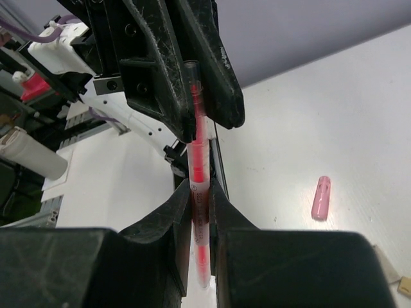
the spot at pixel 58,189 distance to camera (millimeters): 788
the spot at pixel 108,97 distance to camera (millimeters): 460
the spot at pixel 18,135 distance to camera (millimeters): 702
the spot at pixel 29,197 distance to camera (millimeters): 2106
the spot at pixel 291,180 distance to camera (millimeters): 516
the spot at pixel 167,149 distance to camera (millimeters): 471
